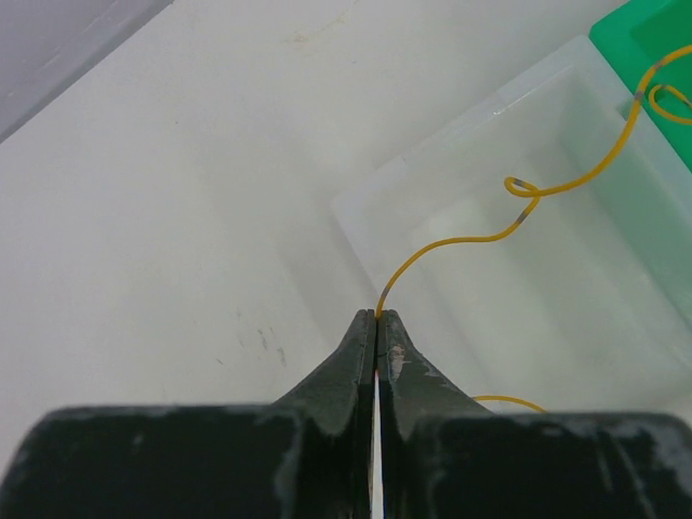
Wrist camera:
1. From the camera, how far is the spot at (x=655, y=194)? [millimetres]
161 mm.
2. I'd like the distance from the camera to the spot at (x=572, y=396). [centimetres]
22.6 cm.
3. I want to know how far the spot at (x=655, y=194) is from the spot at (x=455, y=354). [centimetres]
12.7 cm.
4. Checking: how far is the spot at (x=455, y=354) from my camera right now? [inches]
9.8 in.
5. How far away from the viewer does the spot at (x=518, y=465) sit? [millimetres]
30 mm.
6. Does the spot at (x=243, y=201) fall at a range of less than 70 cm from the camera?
Yes.
